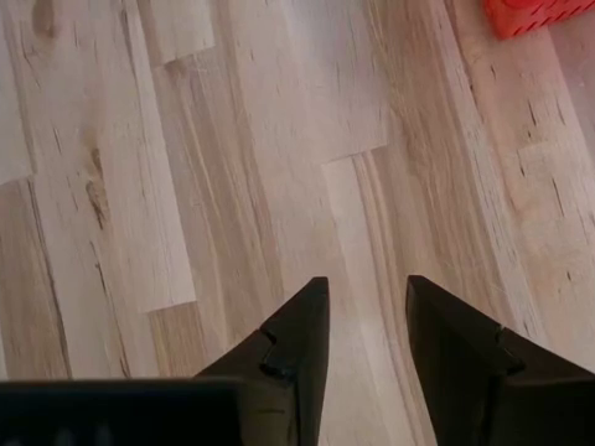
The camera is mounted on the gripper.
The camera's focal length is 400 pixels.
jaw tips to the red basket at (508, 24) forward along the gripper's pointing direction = 5 inches
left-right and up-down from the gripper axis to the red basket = right: 3 inches / up: 3 inches
